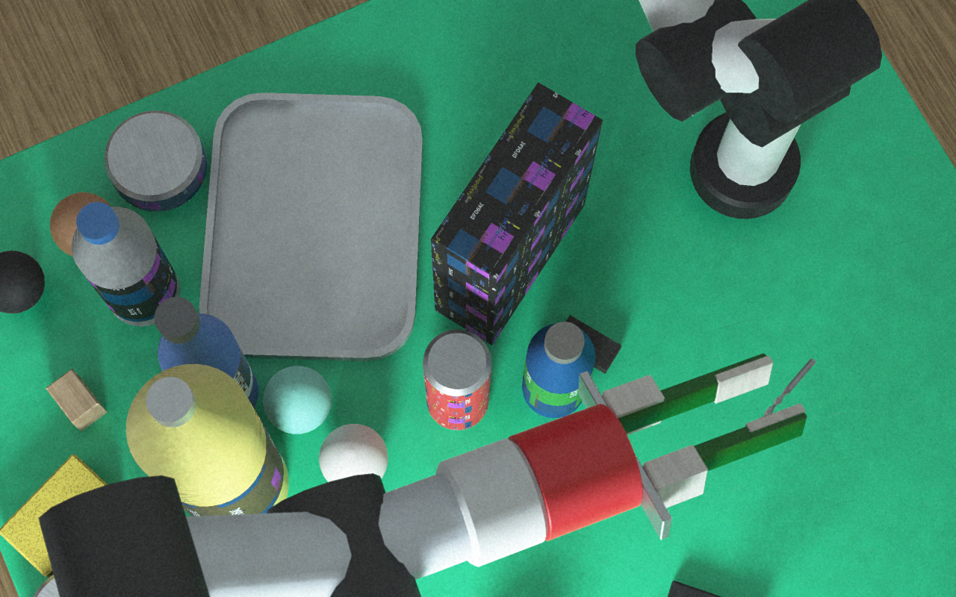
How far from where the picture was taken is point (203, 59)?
7.324ft

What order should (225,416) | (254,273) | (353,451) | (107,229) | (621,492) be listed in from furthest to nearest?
(254,273), (353,451), (107,229), (225,416), (621,492)

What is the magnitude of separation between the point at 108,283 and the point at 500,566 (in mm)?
392

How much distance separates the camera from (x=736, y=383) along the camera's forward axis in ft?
3.19

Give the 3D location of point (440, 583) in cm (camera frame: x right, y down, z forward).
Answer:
(-3.1, 23.5, 127.9)

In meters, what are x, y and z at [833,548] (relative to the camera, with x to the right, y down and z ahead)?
(0.295, 0.207, 1.291)

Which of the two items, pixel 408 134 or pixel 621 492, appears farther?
pixel 408 134

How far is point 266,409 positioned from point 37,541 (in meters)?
0.21

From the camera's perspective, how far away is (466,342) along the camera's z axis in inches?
47.24

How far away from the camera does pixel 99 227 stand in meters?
1.17

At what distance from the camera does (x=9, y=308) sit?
1308mm

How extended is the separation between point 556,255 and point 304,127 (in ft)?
0.83

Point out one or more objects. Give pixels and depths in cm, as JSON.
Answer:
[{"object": "can", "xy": [457, 379], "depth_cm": 119.2}]

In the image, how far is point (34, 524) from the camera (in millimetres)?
1264

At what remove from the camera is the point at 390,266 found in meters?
1.35

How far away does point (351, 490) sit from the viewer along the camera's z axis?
0.89 m

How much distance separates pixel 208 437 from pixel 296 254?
1.128 ft

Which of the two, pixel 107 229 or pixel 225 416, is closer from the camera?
pixel 225 416
